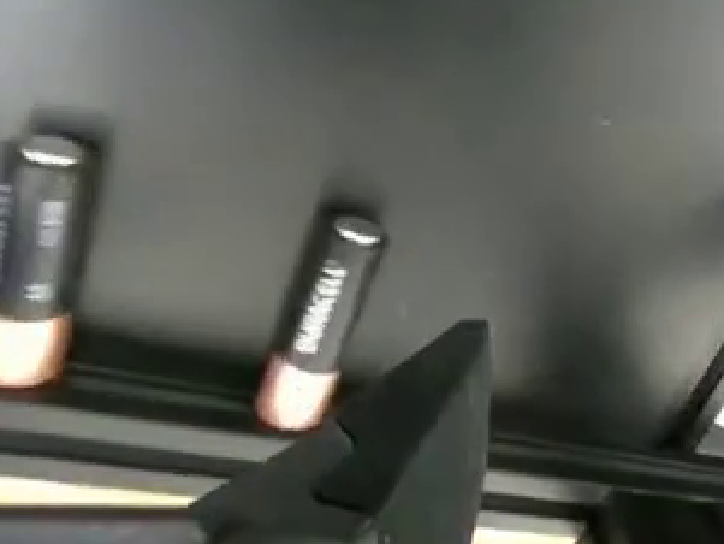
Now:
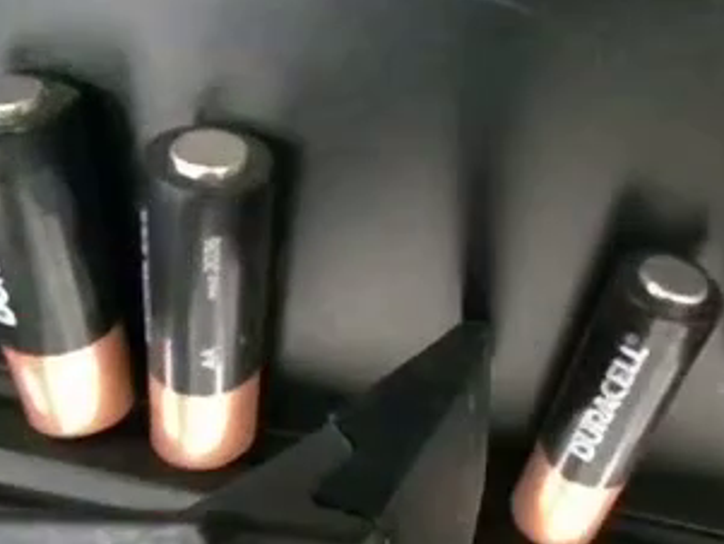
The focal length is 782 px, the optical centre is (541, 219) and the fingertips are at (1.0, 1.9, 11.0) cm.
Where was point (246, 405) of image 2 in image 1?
[61, 334]
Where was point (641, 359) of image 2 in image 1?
[339, 277]
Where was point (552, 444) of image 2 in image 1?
[283, 344]
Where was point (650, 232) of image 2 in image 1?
[347, 203]
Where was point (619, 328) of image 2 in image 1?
[324, 259]
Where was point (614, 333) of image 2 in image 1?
[321, 262]
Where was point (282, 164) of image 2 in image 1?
[95, 160]
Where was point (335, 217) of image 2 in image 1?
[131, 196]
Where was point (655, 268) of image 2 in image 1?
[346, 223]
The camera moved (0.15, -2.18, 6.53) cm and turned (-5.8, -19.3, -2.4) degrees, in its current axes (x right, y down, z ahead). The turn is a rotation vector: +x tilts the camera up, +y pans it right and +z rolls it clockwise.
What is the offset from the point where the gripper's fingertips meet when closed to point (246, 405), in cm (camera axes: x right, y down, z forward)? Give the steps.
In image 1: (61, 334)
Lens distortion: small
Corrected for the turn = (61, 334) rotated by (5.8, 19.3, 2.4) degrees = (372, 232)
Parallax in y = 232 - 405 = -173 px
Pixels from centre = 232 - 219 = 13 px
Depth = (focal length · move down - pixels from centre · move ahead) / parallax = (782 · (-2.18) - 13 · 6.53) / (-173) = (-1704.76 - 84.89) / (-173) = -1789.65 / (-173) = 10.3 cm
Right of the camera = (x - centre x) · depth / focal length = (246 - 541) · 10.3 / 782 = -3.9 cm
Down from the camera = (y - centre y) · depth / focal length = (405 - 219) · 10.3 / 782 = 2.4 cm
Offset = (right, down, depth) - fingertips = (-3.9, 2.4, 10.3) - (1.0, 1.9, 11.0) = (-4.9, 0.5, -0.7) cm
Between the fingers? maybe
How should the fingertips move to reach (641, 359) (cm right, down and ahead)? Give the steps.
In image 1: (339, 277)
Lens distortion: small
Corrected for the turn = (339, 277) rotated by (5.8, 19.3, 2.4) degrees = (607, 194)
Parallax in y = 194 - 359 = -165 px
Pixels from centre = 194 - 219 = -25 px
Depth = (focal length · move down - pixels from centre · move ahead) / parallax = (782 · (-2.18) - (-25) · 6.53) / (-165) = (-1704.76 - (-163.25)) / (-165) = -1541.51 / (-165) = 9.3 cm
Right of the camera = (x - centre x) · depth / focal length = (641 - 541) · 9.3 / 782 = 1.2 cm
Down from the camera = (y - centre y) · depth / focal length = (359 - 219) · 9.3 / 782 = 1.7 cm
Offset = (right, down, depth) - fingertips = (1.2, 1.7, 9.3) - (1.0, 1.9, 11.0) = (0.2, -0.2, -1.7) cm
Between the fingers? yes
